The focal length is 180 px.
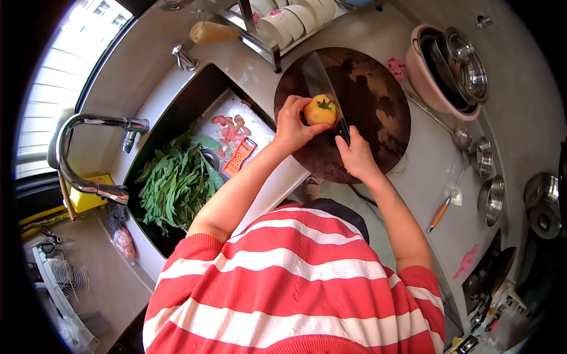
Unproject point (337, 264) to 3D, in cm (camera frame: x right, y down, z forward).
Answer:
(5.8, 10.6, 22.2)

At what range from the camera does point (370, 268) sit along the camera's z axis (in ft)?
0.70

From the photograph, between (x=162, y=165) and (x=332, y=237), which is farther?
(x=162, y=165)

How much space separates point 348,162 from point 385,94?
0.25 meters

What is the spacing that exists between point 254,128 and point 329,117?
1.260 ft

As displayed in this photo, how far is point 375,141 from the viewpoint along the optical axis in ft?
1.36

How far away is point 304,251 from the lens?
24.6cm

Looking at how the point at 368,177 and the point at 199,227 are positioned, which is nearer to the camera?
the point at 199,227

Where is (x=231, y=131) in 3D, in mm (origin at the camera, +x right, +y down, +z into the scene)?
(-242, -207, 658)

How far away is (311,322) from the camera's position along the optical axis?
138mm

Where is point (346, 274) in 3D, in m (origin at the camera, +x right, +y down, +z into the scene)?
(0.066, 0.112, 0.202)

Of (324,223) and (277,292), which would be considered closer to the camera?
(277,292)

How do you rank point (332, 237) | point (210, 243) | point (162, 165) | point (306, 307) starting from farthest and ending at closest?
point (162, 165)
point (332, 237)
point (210, 243)
point (306, 307)

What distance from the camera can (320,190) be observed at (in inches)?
49.89

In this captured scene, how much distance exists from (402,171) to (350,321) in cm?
45.3

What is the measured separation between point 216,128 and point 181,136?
17.0cm

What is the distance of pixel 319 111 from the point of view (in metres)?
0.35

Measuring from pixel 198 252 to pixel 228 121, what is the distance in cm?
57.5

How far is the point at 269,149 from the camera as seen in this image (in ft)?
1.10

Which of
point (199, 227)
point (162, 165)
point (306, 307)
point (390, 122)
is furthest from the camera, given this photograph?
point (162, 165)

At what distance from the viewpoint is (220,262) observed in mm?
209

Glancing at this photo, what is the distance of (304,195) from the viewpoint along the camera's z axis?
4.043 ft

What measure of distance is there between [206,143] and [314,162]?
481 millimetres
